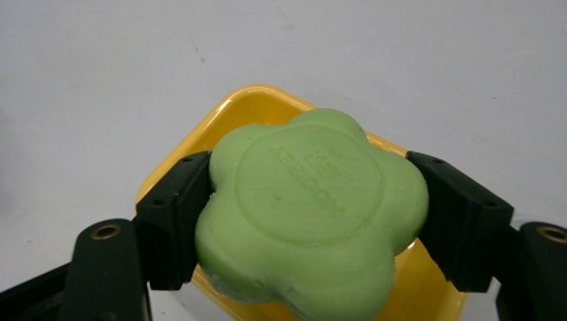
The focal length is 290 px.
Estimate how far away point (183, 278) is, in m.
0.071
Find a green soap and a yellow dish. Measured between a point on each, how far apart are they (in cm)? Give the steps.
Green soap: pixel (313, 214), depth ≈ 6.7 cm
Yellow dish: pixel (425, 298), depth ≈ 10.8 cm
Difference across the image ≈ 6.1 cm
Depth difference = 10.8 - 6.7 = 4.1 cm
Straight-line distance = √(difference across the image² + depth difference²) = √(6.1² + 4.1²) = 7.3 cm
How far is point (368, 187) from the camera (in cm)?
7.1
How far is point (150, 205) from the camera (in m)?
0.066
